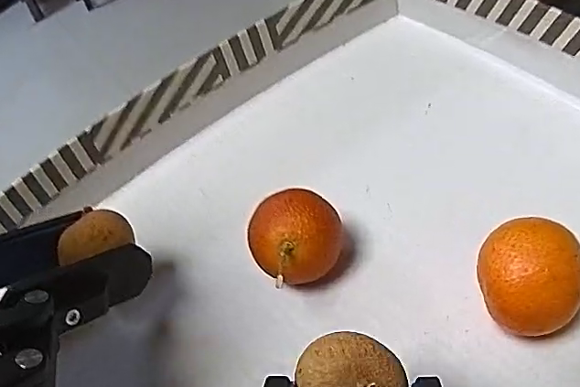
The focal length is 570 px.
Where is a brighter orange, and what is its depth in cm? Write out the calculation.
Pixel: (531, 261)
Edges: (531, 217), (531, 336)
Apparent size = 336 - 217 = 119 px
Physical size ~ 3.4 cm
Distance = focal length * physical size / apparent size = 570 * 3.4 / 119 = 16.3 cm
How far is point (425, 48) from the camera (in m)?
0.264
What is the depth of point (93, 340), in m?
0.196
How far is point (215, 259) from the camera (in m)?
0.209
